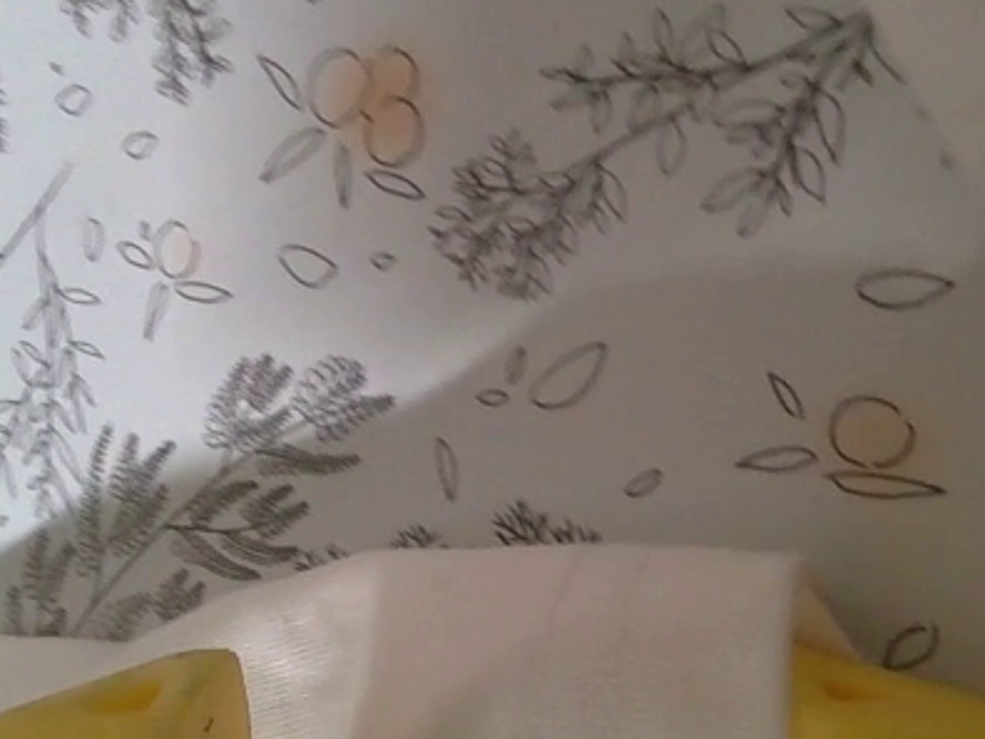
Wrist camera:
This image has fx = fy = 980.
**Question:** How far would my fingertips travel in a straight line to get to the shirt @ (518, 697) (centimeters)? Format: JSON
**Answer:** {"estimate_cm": 0.5}

